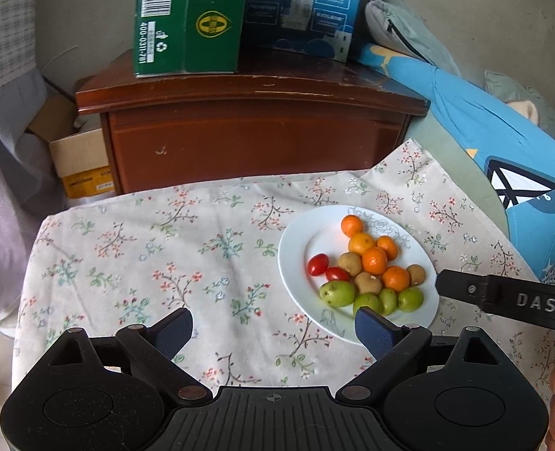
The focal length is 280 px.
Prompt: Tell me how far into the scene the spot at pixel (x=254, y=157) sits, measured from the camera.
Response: Somewhere near 38.3 cm.

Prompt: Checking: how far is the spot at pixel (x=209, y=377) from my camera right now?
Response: 21.3 cm, roughly.

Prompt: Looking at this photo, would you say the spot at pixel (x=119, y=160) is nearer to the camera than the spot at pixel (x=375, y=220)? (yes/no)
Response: yes

